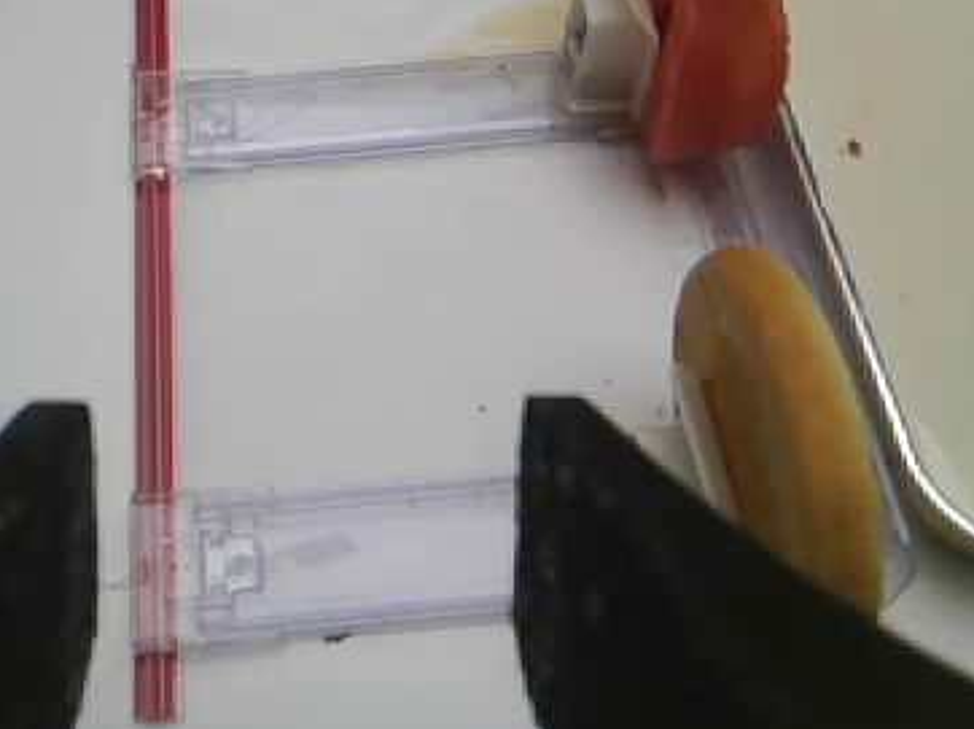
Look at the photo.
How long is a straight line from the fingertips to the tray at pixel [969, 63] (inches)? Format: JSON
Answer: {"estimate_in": 14.2}
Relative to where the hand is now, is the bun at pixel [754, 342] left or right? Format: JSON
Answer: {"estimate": "right"}
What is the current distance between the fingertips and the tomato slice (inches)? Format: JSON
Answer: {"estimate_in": 10.3}
